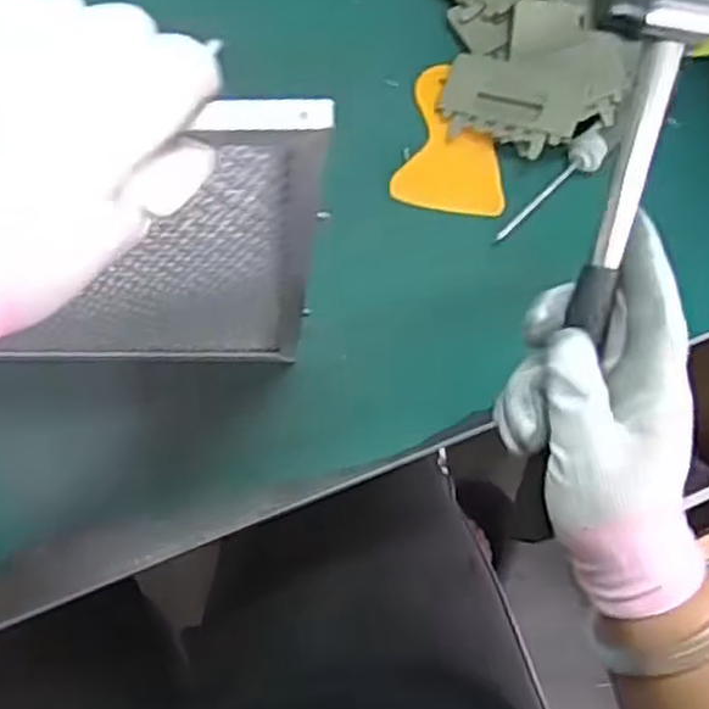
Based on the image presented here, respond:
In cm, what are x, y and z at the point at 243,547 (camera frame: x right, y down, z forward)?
(-9.7, 16.8, 70.0)

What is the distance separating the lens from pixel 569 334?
0.369 m

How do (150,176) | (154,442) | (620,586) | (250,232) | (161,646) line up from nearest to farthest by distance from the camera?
(150,176)
(250,232)
(620,586)
(154,442)
(161,646)

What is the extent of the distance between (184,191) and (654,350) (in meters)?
0.217

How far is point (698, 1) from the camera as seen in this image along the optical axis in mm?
342

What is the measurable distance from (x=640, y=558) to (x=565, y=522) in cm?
3.7

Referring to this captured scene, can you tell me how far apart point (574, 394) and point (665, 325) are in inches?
1.90

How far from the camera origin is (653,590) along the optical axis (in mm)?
384

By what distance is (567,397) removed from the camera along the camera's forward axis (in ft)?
1.201

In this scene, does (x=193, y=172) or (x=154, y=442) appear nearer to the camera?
(x=193, y=172)

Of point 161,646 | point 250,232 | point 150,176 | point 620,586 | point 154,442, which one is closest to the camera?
point 150,176

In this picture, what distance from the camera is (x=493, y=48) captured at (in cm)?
56.8

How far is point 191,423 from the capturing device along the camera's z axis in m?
0.548

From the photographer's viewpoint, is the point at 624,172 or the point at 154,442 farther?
the point at 154,442

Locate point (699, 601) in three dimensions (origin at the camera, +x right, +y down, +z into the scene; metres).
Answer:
(0.161, 0.117, 0.399)

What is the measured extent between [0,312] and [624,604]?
30.4 cm

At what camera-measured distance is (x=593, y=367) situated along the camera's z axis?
369mm

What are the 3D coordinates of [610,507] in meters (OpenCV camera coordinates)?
(0.110, 0.068, 0.370)

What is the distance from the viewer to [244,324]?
0.472 metres

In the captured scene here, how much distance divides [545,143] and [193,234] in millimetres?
282

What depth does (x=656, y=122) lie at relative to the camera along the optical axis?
36.0 cm

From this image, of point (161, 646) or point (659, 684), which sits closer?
point (659, 684)

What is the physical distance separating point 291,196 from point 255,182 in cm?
1.7
